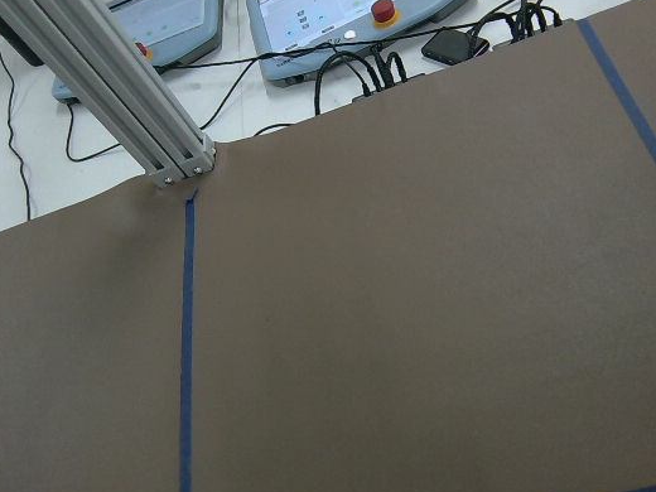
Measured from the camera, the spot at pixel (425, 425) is 15.1 inches away.
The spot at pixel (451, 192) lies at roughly 18.8 inches from the camera.
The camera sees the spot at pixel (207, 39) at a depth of 35.1 inches.
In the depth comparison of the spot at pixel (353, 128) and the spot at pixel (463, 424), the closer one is the spot at pixel (463, 424).
